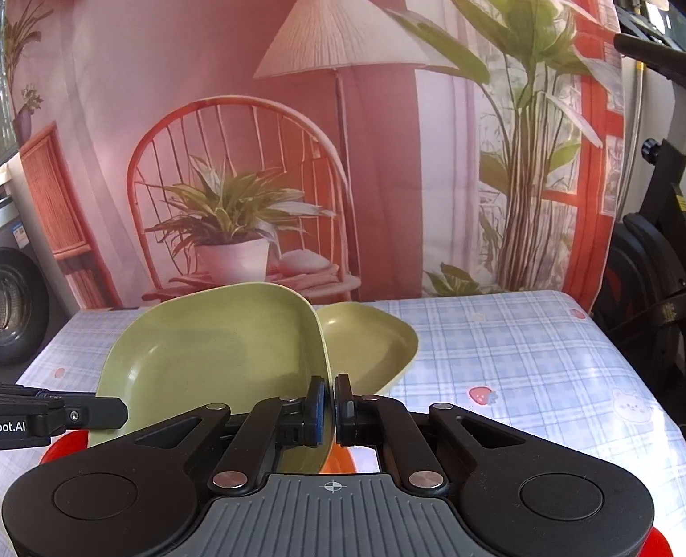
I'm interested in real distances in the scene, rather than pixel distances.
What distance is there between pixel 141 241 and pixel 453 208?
0.595 metres

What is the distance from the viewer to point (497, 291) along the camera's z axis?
1.960ft

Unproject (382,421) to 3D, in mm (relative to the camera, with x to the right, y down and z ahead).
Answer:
(11, 37, 81)

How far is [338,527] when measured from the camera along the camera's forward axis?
0.042 m

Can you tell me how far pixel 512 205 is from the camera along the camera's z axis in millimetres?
501

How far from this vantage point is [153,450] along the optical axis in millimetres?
57

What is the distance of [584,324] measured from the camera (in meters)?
0.382

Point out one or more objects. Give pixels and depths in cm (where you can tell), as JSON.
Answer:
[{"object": "smaller green plate", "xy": [371, 345], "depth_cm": 39.7}, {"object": "checked tablecloth", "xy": [523, 349], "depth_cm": 35.8}, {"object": "orange plate", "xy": [342, 461]}]

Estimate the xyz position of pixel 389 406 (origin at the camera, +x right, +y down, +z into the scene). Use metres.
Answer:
(0.014, 0.037, 0.092)

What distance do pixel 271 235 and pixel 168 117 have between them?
0.918 ft

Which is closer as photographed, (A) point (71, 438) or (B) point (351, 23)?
(A) point (71, 438)

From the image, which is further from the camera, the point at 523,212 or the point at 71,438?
the point at 523,212

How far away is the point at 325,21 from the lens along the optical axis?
0.370 meters

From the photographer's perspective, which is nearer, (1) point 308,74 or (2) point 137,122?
(1) point 308,74

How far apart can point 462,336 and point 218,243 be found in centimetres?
43.8

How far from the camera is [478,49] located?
14.81 inches

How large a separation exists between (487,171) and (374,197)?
0.192m

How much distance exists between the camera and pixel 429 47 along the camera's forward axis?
384 millimetres
